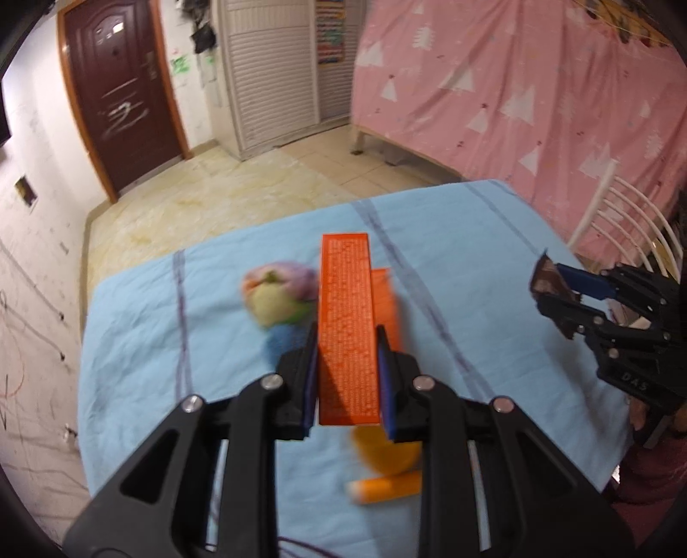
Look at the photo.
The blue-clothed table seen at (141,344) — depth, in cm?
17.2 cm
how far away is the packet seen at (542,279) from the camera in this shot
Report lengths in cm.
14.8 cm
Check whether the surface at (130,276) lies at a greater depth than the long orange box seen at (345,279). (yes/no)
yes
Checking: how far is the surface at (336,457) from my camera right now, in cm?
13.6 cm
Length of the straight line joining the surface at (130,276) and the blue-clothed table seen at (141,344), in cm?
9.7 cm
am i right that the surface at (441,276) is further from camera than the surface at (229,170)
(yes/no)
no
